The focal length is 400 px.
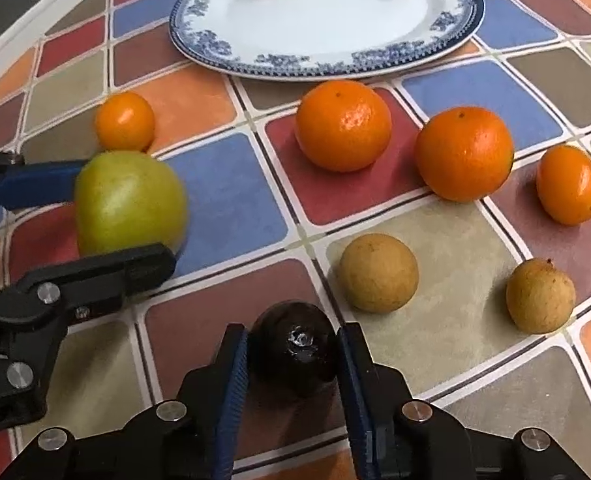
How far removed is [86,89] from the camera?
0.237 metres

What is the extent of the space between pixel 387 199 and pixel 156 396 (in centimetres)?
12.1

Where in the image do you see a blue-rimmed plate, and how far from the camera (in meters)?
(417, 49), 0.192 meters

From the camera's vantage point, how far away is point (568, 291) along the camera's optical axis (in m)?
0.112

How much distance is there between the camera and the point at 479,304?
0.137m

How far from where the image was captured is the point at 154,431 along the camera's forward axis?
7.1 centimetres

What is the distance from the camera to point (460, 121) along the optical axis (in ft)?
0.454

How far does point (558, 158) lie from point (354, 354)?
0.117m

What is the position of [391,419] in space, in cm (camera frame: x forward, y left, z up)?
(7.7, -2.0, -3.8)

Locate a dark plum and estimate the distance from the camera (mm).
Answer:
[297,356], 109 mm

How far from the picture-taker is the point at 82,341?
14.9 centimetres

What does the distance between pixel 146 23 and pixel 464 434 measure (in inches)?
12.90

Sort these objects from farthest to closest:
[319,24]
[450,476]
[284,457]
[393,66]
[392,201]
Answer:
[319,24] → [393,66] → [392,201] → [284,457] → [450,476]

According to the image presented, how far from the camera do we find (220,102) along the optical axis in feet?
0.678

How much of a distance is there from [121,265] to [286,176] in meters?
0.085

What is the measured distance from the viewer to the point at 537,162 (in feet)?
0.535

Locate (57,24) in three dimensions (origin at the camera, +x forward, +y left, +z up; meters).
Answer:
(0.311, 0.241, 0.216)

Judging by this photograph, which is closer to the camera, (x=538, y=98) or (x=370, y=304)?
(x=370, y=304)
